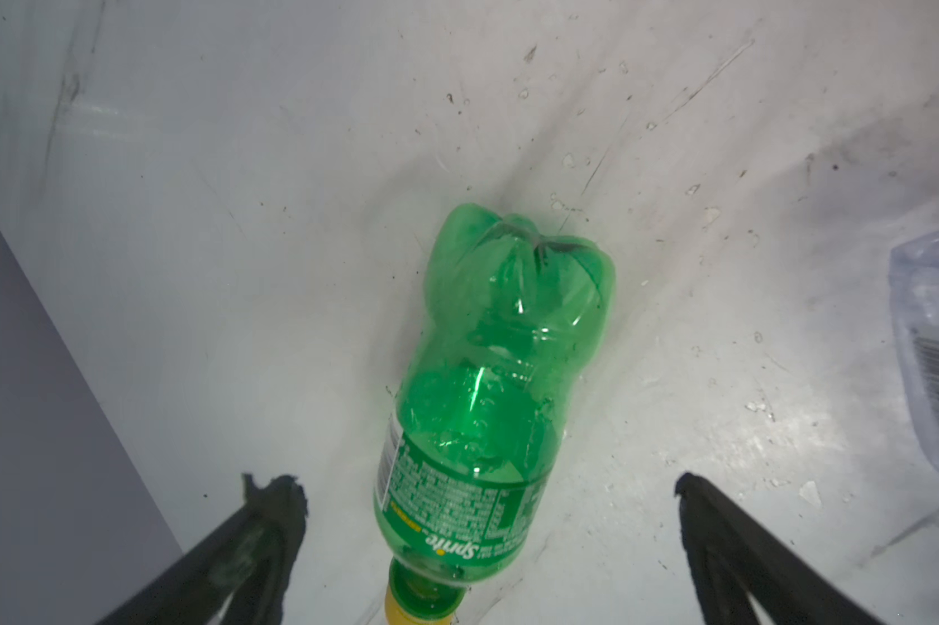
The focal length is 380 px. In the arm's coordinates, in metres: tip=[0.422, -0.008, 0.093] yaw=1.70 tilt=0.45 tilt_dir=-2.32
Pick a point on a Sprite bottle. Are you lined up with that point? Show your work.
Sprite bottle: at (489, 389)
Going straight down, the gripper lands at: (515, 452)
Gap right in the picture ≈ -0.009 m
Gap up in the picture ≈ 0.017 m
Picture right, in the arm's axes = (cos(yaw), sin(yaw)) = (cos(1.70), sin(1.70)) = (-0.129, 0.992)
Picture up, in the arm's axes = (-sin(yaw), cos(yaw)) = (-0.992, -0.129)
Move = gap right × picture right + gap up × picture up = -0.009 × (-0.129, 0.992) + 0.017 × (-0.992, -0.129) = (-0.016, -0.011) m
New position = tip + move = (0.422, -0.008) + (-0.016, -0.011) = (0.406, -0.019) m
Length of the move = √((-0.016)² + (-0.011)²) = 0.019 m
Lined up (within 0.02 m)? 0.019 < 0.02, so yes
